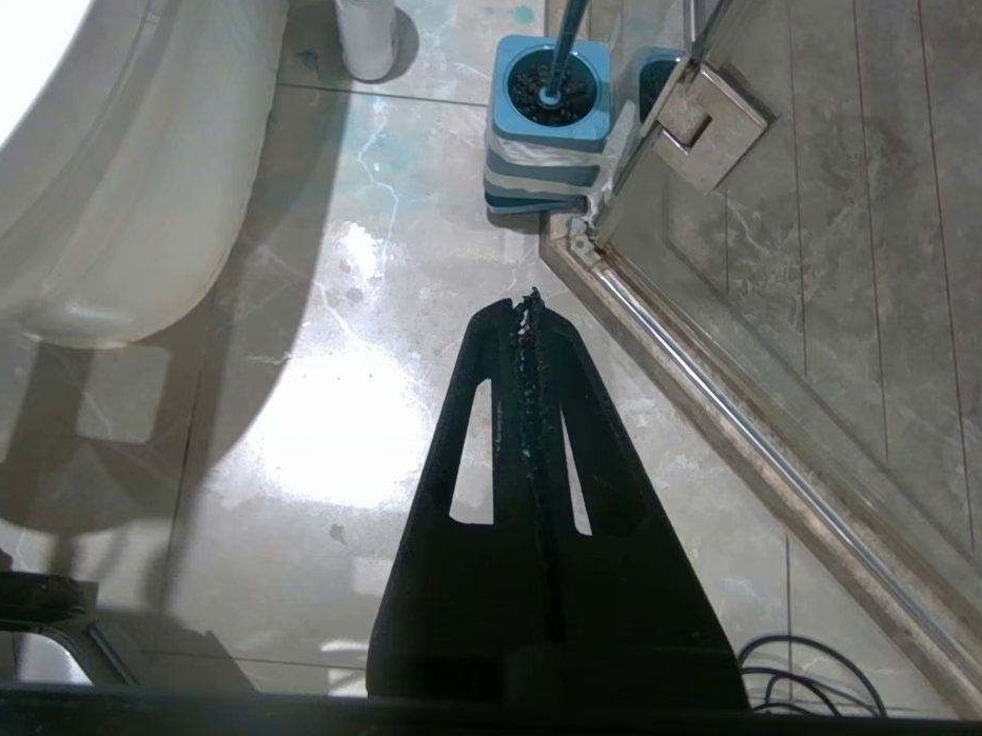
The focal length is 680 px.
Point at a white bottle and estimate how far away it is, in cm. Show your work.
Pixel: (368, 13)
Endpoints: (339, 31), (394, 23)
Span in pixels = √((394 − 339)² + (31 − 23)²) = 56 px
Physical span ≈ 5.6 cm
Depth = focal length × physical span ÷ span in pixels = 680 × 5.6 ÷ 56 = 68.0 cm
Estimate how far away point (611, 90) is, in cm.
59.2
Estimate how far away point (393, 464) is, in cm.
66.8
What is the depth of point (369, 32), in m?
0.688
